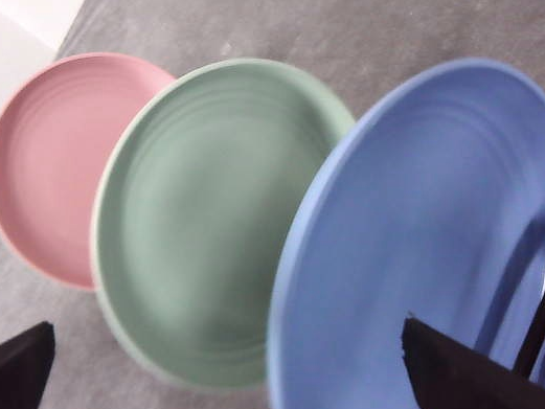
- How much reach is still needed along the approach axis to get level with the pink plate at (64, 161), in metres?
- 0.294 m
- am i left of the pink plate at (64, 161)
Yes or no?
- No
